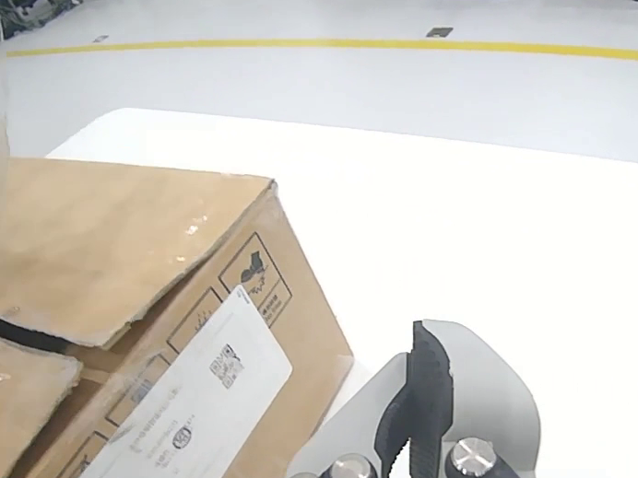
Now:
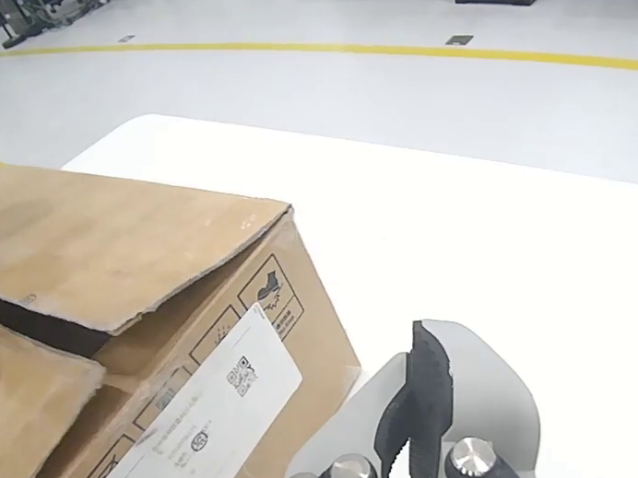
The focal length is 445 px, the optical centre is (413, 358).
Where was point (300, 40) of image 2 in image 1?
[277, 35]
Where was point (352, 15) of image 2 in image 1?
[330, 9]
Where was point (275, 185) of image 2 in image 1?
[256, 175]
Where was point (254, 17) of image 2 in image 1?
[231, 13]
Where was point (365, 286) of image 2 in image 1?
[354, 275]
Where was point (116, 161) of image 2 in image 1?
[90, 157]
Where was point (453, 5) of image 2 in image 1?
out of view
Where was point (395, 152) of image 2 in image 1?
[380, 138]
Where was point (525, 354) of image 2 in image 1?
[524, 338]
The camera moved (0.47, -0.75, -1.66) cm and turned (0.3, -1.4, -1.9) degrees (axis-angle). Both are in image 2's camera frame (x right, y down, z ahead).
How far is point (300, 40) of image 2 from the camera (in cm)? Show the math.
Same point in image 1: (277, 35)
Lens distortion: too large to triangulate
Estimated depth ≈ 249.1 cm
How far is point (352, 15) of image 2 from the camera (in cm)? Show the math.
Same point in image 1: (330, 9)
Lens distortion: too large to triangulate
Estimated depth ≈ 257.2 cm
